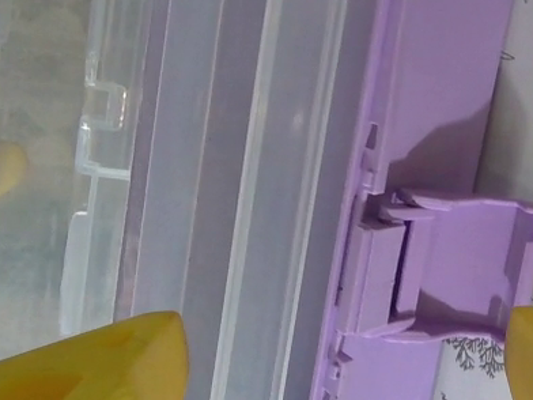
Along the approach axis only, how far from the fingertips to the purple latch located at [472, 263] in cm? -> Approximately 5.0 cm.
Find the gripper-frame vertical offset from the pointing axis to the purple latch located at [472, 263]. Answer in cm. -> 2.4 cm down.
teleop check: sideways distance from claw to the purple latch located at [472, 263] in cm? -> 3.6 cm right.
